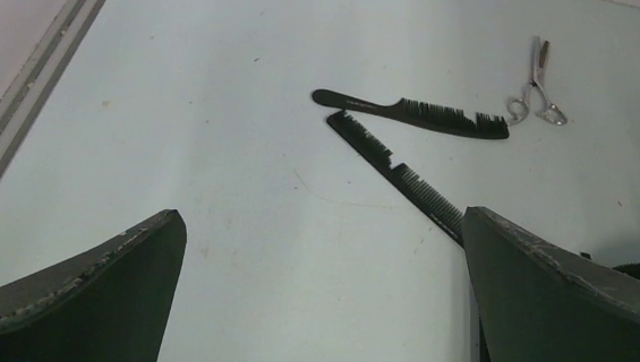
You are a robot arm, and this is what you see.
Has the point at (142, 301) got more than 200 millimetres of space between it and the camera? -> no
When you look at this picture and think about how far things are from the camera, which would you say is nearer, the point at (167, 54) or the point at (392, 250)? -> point at (392, 250)
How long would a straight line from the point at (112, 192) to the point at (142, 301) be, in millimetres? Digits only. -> 309
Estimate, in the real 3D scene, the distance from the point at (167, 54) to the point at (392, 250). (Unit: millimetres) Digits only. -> 294
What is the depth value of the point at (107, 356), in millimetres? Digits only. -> 100
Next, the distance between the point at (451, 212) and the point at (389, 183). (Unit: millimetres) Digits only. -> 61
